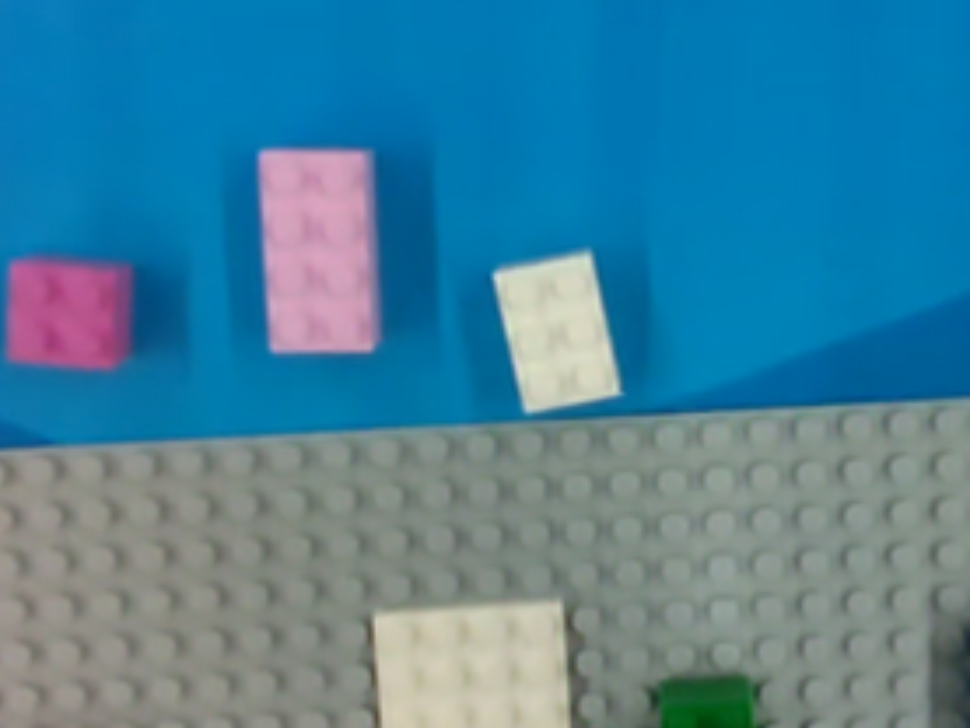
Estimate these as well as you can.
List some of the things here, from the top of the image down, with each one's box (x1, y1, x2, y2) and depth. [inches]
1. pink lego brick: [259, 150, 382, 354]; 9.9 in
2. white lego brick: [494, 252, 620, 413]; 10.1 in
3. pink lego brick: [7, 259, 133, 371]; 9.9 in

